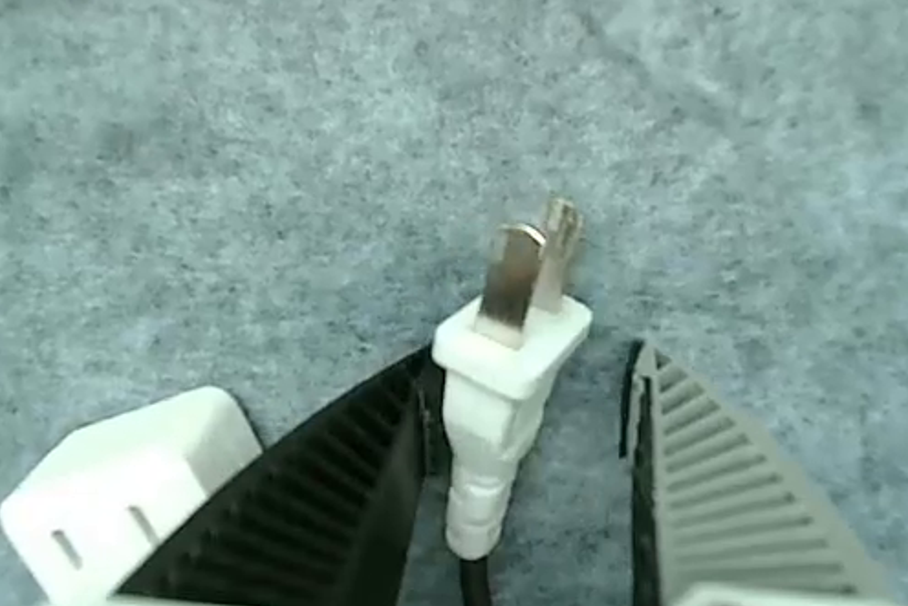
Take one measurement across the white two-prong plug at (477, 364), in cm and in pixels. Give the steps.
Real size ~ 1.7 cm
Endpoints: (434, 346), (549, 395)
Size in pixels = sqrt((549 - 434)**2 + (395 - 346)**2) = 125 px
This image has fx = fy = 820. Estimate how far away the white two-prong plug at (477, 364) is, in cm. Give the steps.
Depth = focal length * real size / size in pixels = 820 * 1.7 / 125 = 11.2 cm
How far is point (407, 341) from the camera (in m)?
0.121
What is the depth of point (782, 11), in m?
0.107
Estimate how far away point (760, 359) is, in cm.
12.1
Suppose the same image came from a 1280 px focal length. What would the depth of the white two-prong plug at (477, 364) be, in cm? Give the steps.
Depth = focal length * real size / size in pixels = 1280 * 1.7 / 125 = 17.4 cm
